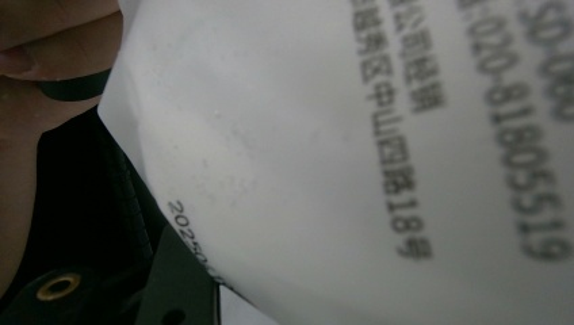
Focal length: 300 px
I want to know how far the spot at pixel 291,214 is from the spot at pixel 274,153. I need it in metres. Format: JSON Answer: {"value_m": 0.014}
Could you work out the distance between the spot at pixel 267,122 and the spot at pixel 293,202? I need it in metres. Format: JSON Answer: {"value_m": 0.018}
Say the depth of the spot at pixel 298,111. I need it in metres. Format: JSON Answer: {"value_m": 0.060}
The spot at pixel 291,214 closer than 0.08 m to the lens? Format: JSON Answer: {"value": true}
